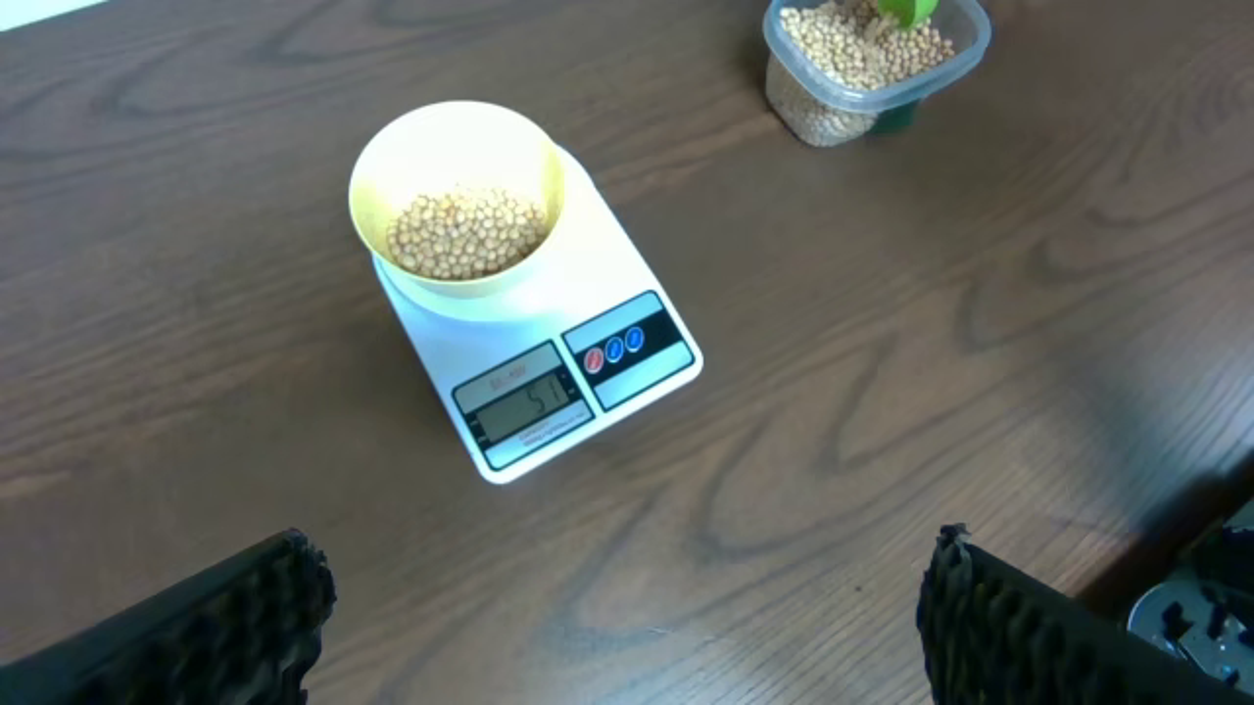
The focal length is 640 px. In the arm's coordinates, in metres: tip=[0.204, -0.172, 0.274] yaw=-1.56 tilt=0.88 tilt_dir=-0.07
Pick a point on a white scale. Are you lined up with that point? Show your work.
White scale: at (551, 355)
Going straight down, the gripper lands at: (579, 619)
Offset right in the picture ~ -0.022 m
Offset up in the picture ~ 0.145 m
Picture right, in the arm's axes = (cos(yaw), sin(yaw)) = (cos(-1.56), sin(-1.56)) = (0.011, -1.000)
Picture up, in the arm's axes = (-sin(yaw), cos(yaw)) = (1.000, 0.011)
Move = offset right * picture right + offset up * picture up = -0.022 * (0.011, -1.000) + 0.145 * (1.000, 0.011) = (0.145, 0.024) m
Goal = tip + move = (0.204, -0.172) + (0.145, 0.024) = (0.349, -0.148) m
Distance to move = sqrt(0.145**2 + 0.024**2) = 0.147 m
Lined up (within 0.02 m)? 0.147 >= 0.02, so no
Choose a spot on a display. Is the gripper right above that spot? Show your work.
Display: at (537, 398)
Going straight down, the gripper lands at: (579, 619)
Offset right in the picture ~ -0.029 m
Offset up in the picture ~ 0.119 m
Picture right, in the arm's axes = (cos(yaw), sin(yaw)) = (cos(-1.56), sin(-1.56)) = (0.011, -1.000)
Picture up, in the arm's axes = (-sin(yaw), cos(yaw)) = (1.000, 0.011)
Move = offset right * picture right + offset up * picture up = -0.029 * (0.011, -1.000) + 0.119 * (1.000, 0.011) = (0.119, 0.030) m
Goal = tip + move = (0.204, -0.172) + (0.119, 0.030) = (0.323, -0.142) m
Distance to move = sqrt(0.119**2 + 0.030**2) = 0.123 m
Lined up (within 0.02 m)? 0.123 >= 0.02, so no
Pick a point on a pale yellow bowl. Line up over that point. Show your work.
Pale yellow bowl: at (463, 143)
Going straight down, the gripper lands at: (579, 619)
Offset right in the picture ~ -0.081 m
Offset up in the picture ~ 0.262 m
Picture right, in the arm's axes = (cos(yaw), sin(yaw)) = (cos(-1.56), sin(-1.56)) = (0.011, -1.000)
Picture up, in the arm's axes = (-sin(yaw), cos(yaw)) = (1.000, 0.011)
Move = offset right * picture right + offset up * picture up = -0.081 * (0.011, -1.000) + 0.262 * (1.000, 0.011) = (0.261, 0.084) m
Goal = tip + move = (0.204, -0.172) + (0.261, 0.084) = (0.465, -0.088) m
Distance to move = sqrt(0.261**2 + 0.084**2) = 0.274 m
Lined up before moving (within 0.02 m)? 0.274 >= 0.02, so no
